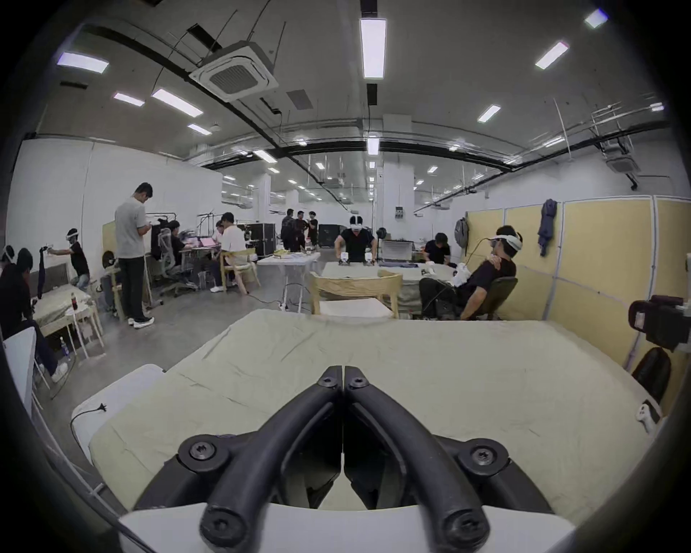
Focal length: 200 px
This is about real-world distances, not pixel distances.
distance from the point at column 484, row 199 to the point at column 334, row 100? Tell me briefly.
Best guess: 17.5 feet.

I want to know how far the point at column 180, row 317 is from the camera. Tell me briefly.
Maybe 6.3 feet.

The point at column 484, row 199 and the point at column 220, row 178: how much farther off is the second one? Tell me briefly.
8.7 feet, approximately.

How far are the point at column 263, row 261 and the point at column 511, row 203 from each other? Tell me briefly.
30.1 feet or so.

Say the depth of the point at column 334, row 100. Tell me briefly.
15.6 feet or so.

